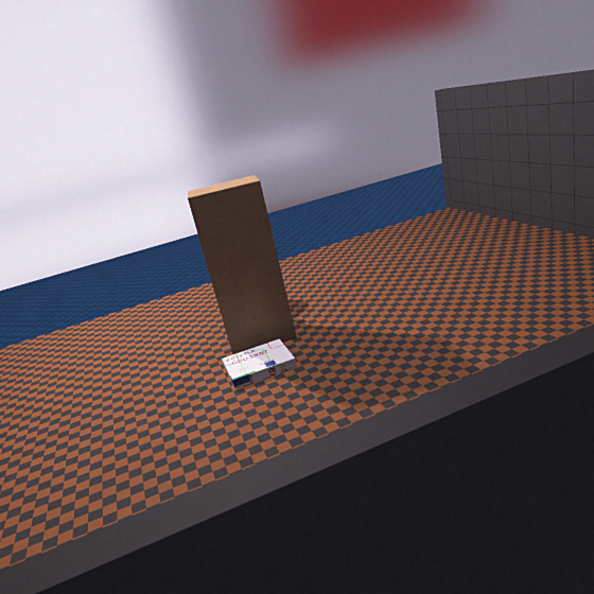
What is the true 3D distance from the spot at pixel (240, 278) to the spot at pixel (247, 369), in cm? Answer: around 14 centimeters
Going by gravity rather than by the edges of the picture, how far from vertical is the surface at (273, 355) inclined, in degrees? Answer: around 90 degrees
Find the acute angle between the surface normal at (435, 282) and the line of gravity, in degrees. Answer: around 0 degrees
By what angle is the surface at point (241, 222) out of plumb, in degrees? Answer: around 0 degrees
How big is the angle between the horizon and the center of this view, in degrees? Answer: around 21 degrees
